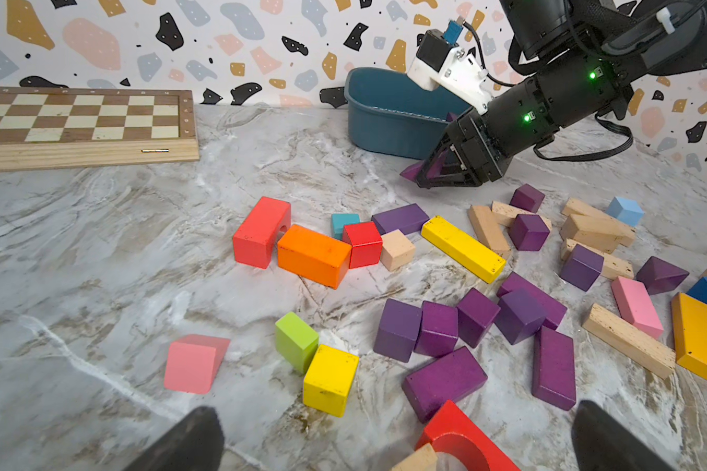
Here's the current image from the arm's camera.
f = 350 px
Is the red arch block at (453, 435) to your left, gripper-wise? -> nope
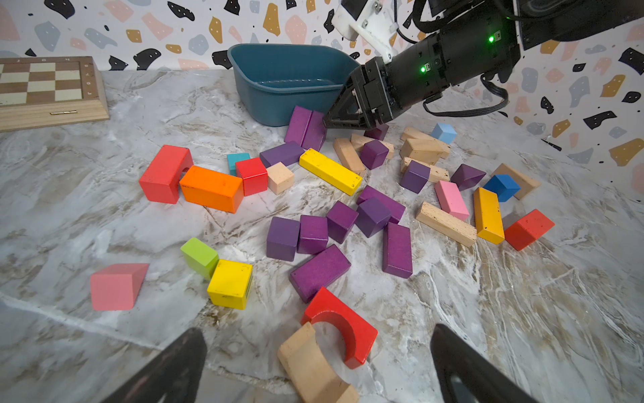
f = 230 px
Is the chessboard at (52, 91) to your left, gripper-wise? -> yep
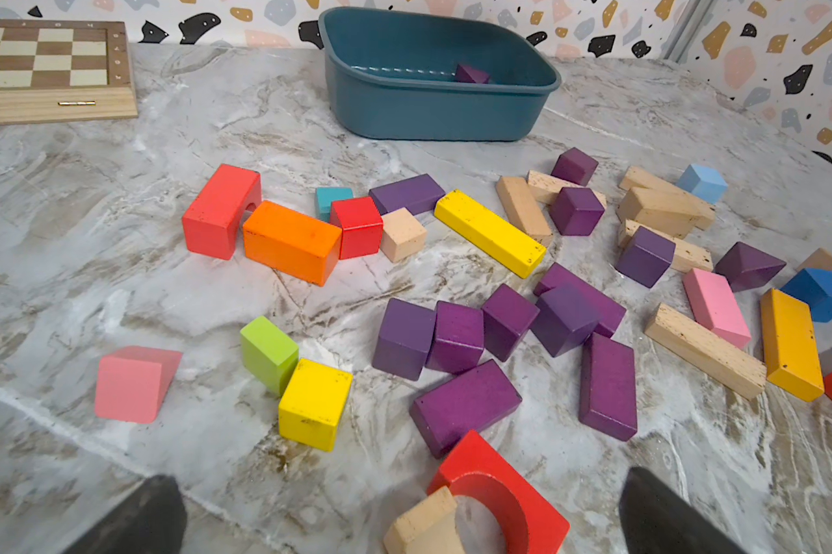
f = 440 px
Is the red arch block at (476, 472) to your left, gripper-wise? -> nope
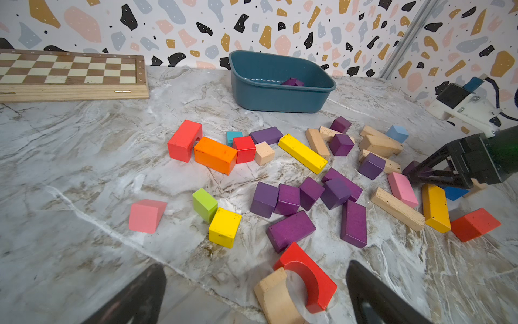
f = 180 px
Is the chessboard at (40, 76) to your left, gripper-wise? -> yep
